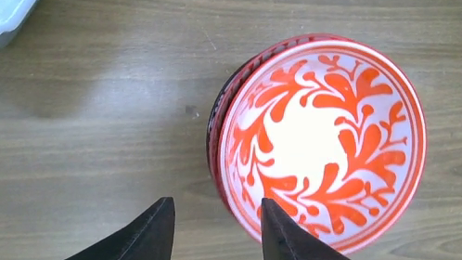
Question: Please report the left/right offset of the red patterned bowl at <317, 129> from the gripper. [centimetres]
Answer: right 6.0 centimeters

Question: How far does the arm still need to advance before the fingertips are even with the red patterned bowl at <317, 129>, in centimetres?
Answer: 8.1 centimeters

